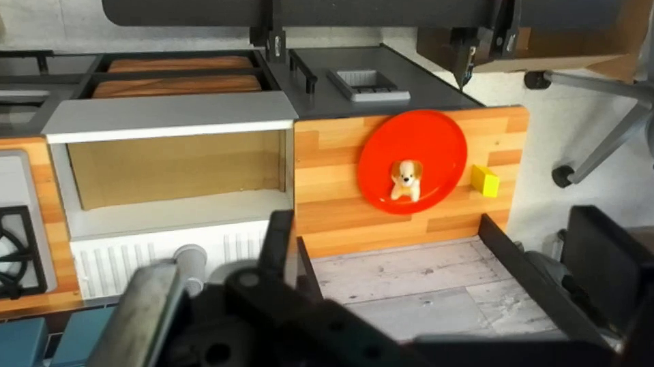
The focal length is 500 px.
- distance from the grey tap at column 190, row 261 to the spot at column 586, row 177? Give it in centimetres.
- 131.8 centimetres.
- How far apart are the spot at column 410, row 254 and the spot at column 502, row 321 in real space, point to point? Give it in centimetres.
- 19.4 centimetres.
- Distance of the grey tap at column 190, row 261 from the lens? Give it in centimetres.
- 75.3 centimetres.
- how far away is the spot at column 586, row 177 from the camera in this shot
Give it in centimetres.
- 156.4 centimetres.
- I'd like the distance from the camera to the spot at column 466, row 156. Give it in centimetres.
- 77.2 centimetres.
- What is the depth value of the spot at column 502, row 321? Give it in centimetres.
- 69.4 centimetres.
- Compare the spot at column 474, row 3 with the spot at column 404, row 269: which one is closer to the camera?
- The spot at column 474, row 3.
